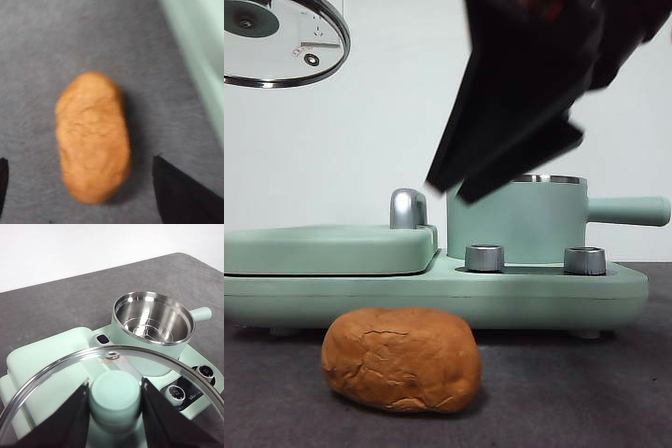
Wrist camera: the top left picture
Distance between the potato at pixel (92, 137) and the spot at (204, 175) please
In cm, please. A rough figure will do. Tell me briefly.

Roughly 9 cm in a straight line.

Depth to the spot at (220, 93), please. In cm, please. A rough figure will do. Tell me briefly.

It's 20 cm away.

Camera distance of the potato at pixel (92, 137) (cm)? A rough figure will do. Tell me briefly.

I'd estimate 20 cm.

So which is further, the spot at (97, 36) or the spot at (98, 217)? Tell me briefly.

The spot at (97, 36), it's more distant.

